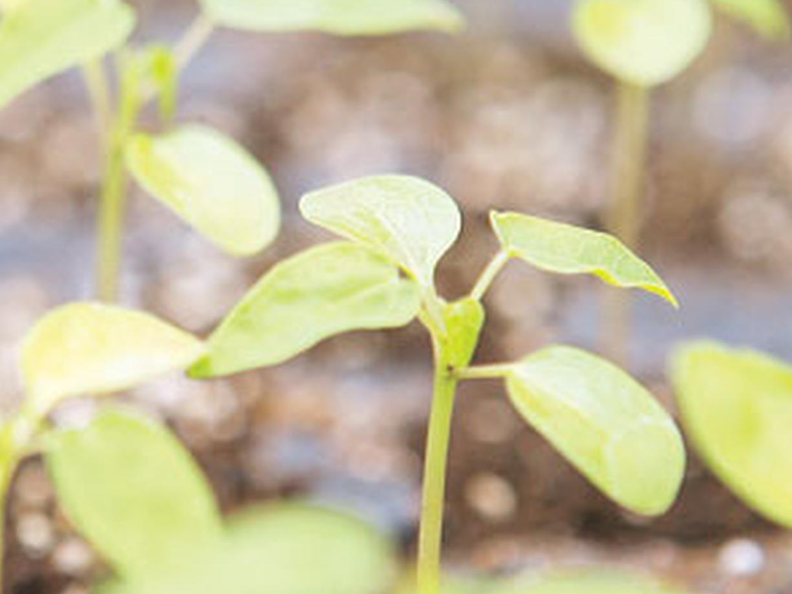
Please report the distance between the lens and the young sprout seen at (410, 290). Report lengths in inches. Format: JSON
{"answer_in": 9.9}
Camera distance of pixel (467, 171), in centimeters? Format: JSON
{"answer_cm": 50.4}
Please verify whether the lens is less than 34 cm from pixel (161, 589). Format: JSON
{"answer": true}
